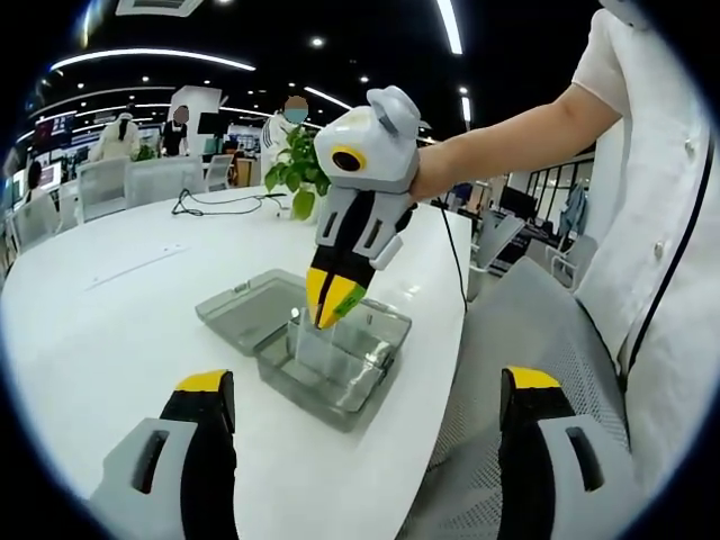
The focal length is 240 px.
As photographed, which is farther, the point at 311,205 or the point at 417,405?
the point at 311,205

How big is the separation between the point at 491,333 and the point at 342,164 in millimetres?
305

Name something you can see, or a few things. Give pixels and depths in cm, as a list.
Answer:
- potted plant [295,179]: 65.6 cm
- box [338,388]: 23.1 cm

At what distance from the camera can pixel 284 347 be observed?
248 mm

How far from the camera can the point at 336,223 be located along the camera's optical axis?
208 mm

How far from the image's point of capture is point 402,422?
20.5cm

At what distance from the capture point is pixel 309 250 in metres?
0.55

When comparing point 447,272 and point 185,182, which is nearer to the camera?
point 447,272

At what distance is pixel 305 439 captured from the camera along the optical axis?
6.66 inches

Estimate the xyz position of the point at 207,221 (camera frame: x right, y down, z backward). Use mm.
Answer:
(-481, -146, -601)

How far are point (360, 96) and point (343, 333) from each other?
5.37m

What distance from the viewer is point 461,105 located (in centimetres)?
354.5

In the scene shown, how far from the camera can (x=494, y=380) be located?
23.2cm

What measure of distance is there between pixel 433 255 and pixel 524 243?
2686 mm

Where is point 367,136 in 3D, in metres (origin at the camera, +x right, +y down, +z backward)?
(0.002, -0.091, -0.146)

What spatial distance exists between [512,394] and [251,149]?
582.4 cm

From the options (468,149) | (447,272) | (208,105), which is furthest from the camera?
(208,105)

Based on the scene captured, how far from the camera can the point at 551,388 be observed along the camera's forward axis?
0.227 feet
